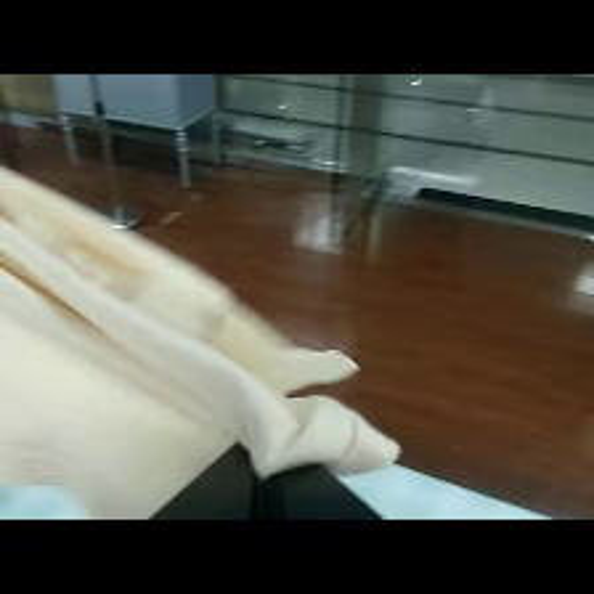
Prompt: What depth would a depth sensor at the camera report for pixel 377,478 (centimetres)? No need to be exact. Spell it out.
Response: eighty-seven centimetres

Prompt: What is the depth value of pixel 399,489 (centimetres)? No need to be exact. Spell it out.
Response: eighty-five centimetres

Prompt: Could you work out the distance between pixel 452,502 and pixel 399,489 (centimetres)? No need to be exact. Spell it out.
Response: seven centimetres

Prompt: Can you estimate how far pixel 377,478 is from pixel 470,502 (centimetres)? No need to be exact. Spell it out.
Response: thirteen centimetres

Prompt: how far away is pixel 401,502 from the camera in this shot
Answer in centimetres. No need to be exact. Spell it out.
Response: eighty-four centimetres

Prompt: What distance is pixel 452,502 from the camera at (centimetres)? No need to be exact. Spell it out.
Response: eighty-three centimetres

